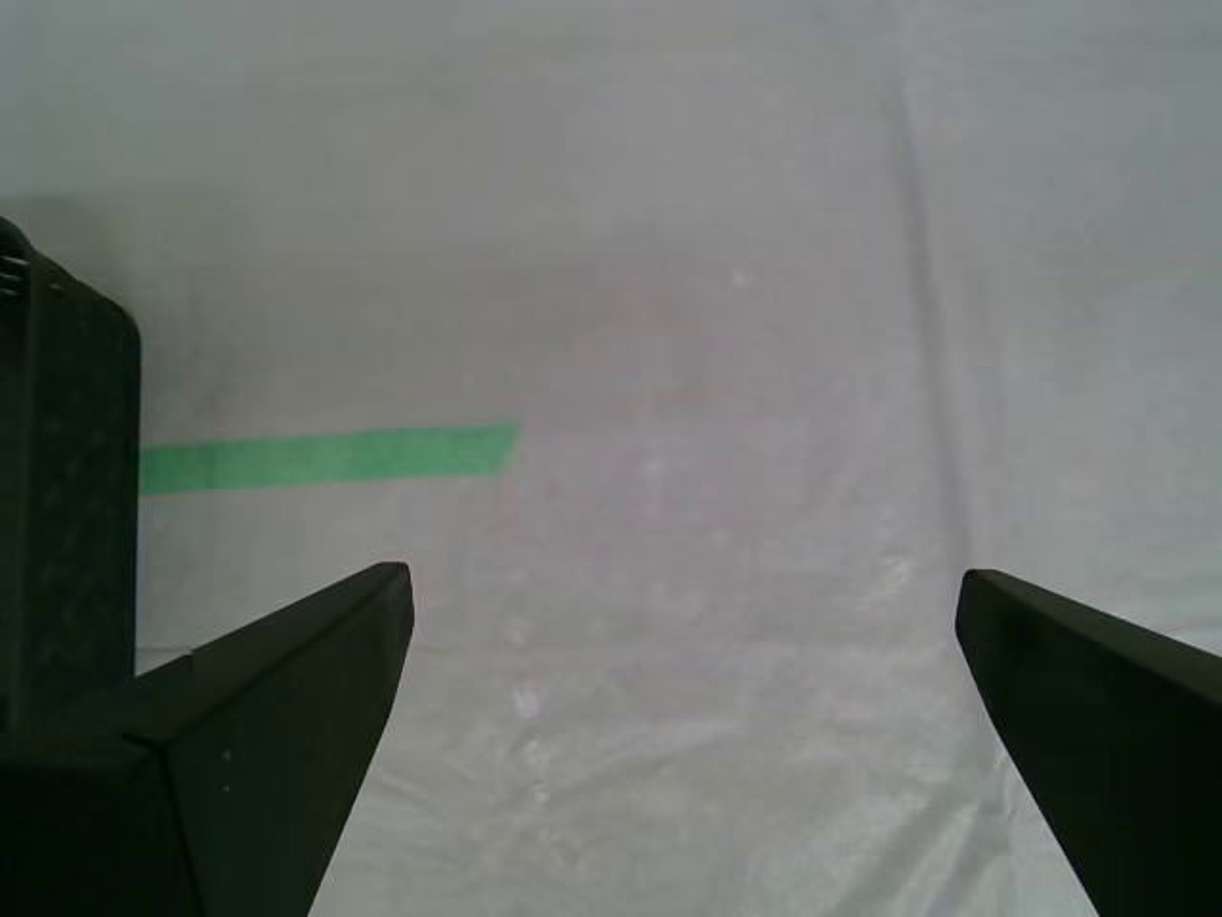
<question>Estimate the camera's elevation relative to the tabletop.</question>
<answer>About 0.275 m</answer>
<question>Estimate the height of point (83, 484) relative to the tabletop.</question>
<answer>About 0.031 m</answer>
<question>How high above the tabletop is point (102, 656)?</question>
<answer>About 0.018 m</answer>
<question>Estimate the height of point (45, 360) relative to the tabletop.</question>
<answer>About 0.051 m</answer>
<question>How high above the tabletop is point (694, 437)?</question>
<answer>About 0.000 m</answer>
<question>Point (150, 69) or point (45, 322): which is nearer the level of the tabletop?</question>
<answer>Point (150, 69)</answer>
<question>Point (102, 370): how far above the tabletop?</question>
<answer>About 0.023 m</answer>
